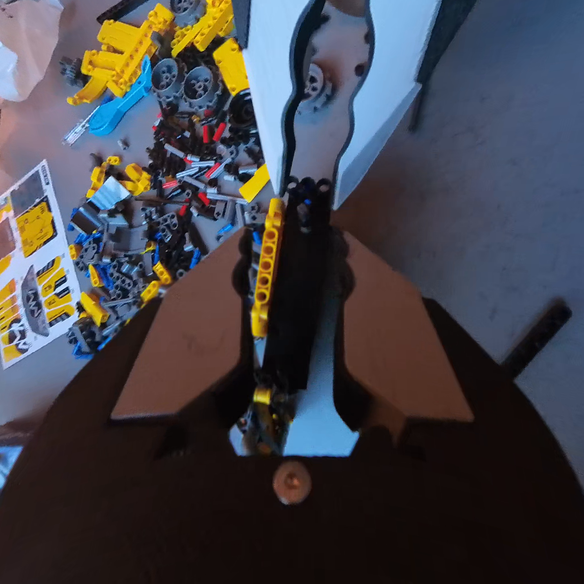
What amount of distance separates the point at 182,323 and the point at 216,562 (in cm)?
5.2

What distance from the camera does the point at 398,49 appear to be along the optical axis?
0.107 m

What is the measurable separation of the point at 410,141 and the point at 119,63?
0.278m

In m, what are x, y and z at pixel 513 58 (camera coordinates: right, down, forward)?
(0.140, -0.148, 0.183)

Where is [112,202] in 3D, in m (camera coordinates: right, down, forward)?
(-0.167, -0.086, 0.289)

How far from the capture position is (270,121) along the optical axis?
5.25 inches

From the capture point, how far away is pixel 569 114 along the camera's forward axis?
0.173m

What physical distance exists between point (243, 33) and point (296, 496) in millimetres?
153

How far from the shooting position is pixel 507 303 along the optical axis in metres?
0.186

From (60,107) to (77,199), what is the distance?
116 millimetres

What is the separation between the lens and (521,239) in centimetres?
18.3

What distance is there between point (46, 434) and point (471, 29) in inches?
11.40

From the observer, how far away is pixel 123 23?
30.1 centimetres

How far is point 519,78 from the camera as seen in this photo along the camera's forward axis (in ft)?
0.596

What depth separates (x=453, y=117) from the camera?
0.195m

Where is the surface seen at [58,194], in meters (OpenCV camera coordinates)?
(-0.246, -0.106, 0.327)

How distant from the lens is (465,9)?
96mm

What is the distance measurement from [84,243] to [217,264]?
0.270 metres
